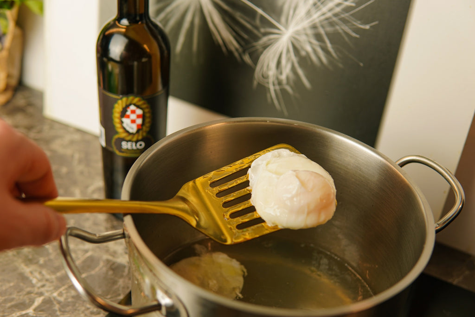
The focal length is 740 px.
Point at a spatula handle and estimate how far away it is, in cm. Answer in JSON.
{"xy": [115, 206], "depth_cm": 53.5}
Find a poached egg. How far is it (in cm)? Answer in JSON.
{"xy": [291, 190], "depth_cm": 59.8}
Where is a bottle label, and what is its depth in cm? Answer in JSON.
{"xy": [129, 122], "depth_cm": 68.2}
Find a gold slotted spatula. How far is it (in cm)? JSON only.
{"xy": [196, 204], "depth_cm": 61.4}
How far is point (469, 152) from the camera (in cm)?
69.5
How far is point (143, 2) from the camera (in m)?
0.65
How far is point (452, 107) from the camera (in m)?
0.66
